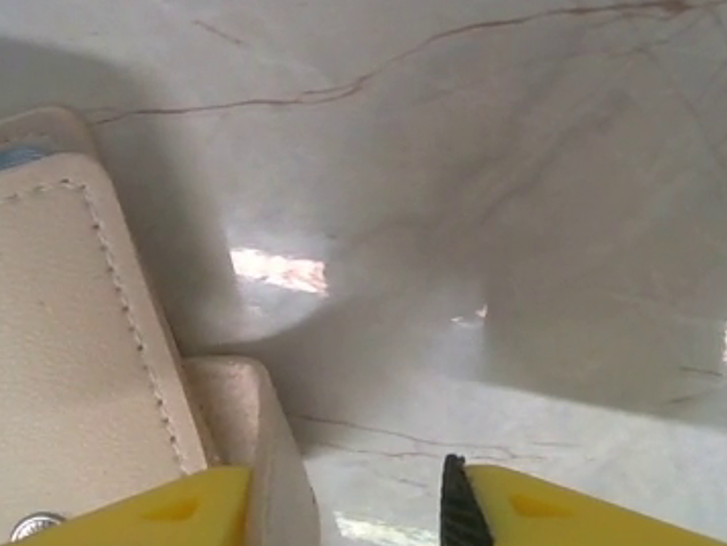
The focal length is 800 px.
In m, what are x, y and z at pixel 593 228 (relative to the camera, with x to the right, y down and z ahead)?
(0.027, -0.005, 0.095)

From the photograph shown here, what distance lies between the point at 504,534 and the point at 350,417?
47 millimetres

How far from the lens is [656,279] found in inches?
3.78

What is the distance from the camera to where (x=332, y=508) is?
5.03 inches

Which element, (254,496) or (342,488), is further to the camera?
(342,488)

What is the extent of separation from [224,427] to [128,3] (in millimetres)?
56

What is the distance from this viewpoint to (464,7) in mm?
87

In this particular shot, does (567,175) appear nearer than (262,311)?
Yes

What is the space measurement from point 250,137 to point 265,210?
0.010 m

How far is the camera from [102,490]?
4.04 inches

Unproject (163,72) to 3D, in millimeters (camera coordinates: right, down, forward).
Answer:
(-26, -26, 101)

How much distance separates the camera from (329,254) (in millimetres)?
107

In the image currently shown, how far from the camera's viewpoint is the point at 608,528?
75mm

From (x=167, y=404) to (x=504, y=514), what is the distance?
4.2 centimetres

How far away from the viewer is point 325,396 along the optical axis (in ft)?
0.387

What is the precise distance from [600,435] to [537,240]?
29mm

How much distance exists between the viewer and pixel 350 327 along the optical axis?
111 mm

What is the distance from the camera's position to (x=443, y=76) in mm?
91

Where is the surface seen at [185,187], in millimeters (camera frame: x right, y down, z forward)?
(-24, -12, 108)

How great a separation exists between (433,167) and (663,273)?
0.030 metres
